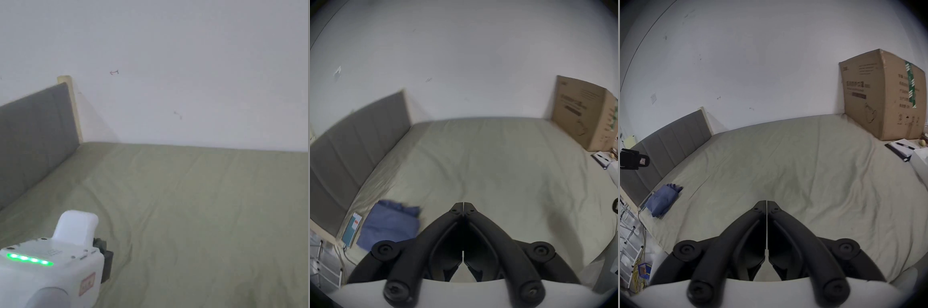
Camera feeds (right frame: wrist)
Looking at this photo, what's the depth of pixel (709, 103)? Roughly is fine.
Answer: 107 centimeters
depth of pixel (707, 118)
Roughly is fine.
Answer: 113 centimeters
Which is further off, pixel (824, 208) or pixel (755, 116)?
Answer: Pixel (755, 116)
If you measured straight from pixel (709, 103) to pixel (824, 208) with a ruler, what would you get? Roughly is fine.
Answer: 138 centimeters
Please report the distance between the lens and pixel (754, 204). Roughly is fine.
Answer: 35 centimeters
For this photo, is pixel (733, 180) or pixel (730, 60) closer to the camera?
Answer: Pixel (733, 180)
